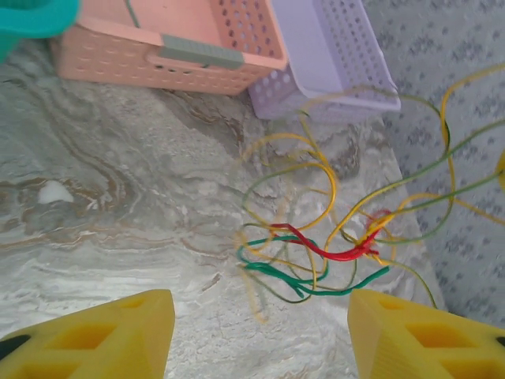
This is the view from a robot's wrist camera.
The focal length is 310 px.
In the end effector's own frame, reaching the teal basket @ (25, 19) takes a move of 0.115 m to the left, 0.082 m up and 0.101 m forward.
The pink basket @ (213, 46) is at a depth of 0.256 m.
Seen from the wrist camera, the pink basket @ (213, 46) is offset from the fingertips by 0.040 m to the left.
